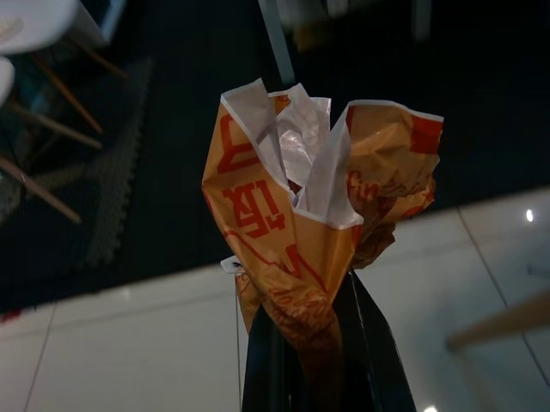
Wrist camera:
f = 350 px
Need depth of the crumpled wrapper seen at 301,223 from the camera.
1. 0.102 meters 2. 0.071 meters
2. 0.071 meters

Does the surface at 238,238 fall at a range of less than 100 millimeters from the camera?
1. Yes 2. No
1. Yes

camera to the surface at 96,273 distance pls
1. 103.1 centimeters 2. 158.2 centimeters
1. 103.1 centimeters

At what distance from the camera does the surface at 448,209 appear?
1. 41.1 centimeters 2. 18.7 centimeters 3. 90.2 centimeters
3. 90.2 centimeters

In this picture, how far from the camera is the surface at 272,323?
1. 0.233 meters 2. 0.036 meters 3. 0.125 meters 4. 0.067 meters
4. 0.067 meters

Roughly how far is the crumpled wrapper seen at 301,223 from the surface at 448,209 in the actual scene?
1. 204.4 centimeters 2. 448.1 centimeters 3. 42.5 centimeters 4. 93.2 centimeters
4. 93.2 centimeters

